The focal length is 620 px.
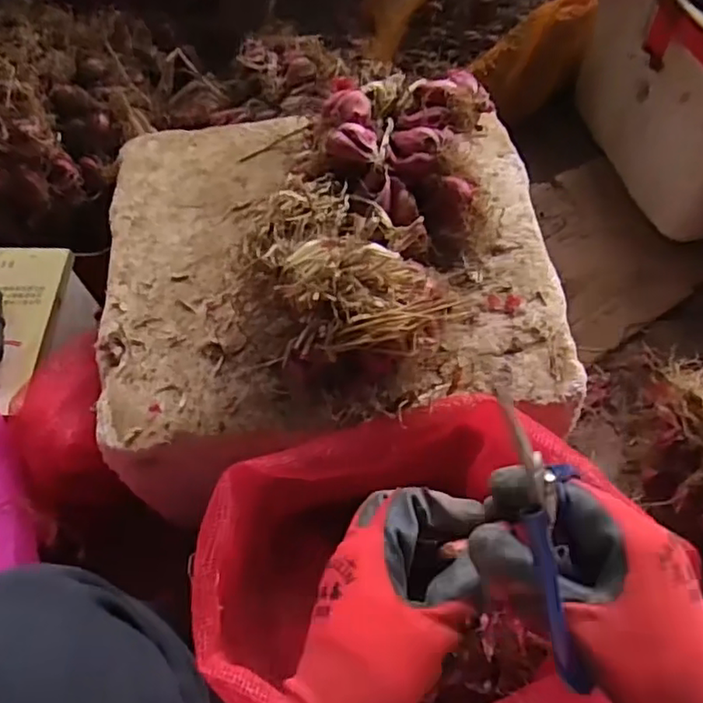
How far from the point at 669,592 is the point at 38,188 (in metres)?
0.920

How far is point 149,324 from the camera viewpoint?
59.6 cm

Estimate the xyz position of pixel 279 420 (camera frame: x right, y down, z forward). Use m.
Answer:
(-0.064, 0.061, 0.547)

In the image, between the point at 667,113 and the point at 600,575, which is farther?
the point at 667,113

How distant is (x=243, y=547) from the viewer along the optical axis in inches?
21.26

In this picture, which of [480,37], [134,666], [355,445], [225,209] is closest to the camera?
[134,666]

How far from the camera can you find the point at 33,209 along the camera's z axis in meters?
0.897

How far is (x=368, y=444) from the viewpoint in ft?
1.665

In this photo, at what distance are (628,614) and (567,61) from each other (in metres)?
1.078

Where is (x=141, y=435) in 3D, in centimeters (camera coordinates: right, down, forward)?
(-18.6, 7.4, 54.9)

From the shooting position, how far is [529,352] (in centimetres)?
56.9

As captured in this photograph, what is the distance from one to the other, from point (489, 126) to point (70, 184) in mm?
609

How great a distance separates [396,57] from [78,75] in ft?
1.867

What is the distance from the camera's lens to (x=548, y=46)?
3.539ft

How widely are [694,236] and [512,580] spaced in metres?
0.863

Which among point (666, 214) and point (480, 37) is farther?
point (480, 37)

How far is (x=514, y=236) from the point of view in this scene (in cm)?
62.9

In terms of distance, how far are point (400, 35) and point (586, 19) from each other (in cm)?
34.1

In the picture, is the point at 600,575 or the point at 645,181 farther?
the point at 645,181

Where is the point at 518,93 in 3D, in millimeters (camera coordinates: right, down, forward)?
(303, -468, 1122)

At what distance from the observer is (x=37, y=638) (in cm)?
32.3

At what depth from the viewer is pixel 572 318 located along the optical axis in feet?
3.039

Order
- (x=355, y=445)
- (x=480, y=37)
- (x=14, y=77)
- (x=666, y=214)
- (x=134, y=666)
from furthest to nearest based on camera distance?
(x=480, y=37) → (x=666, y=214) → (x=14, y=77) → (x=355, y=445) → (x=134, y=666)
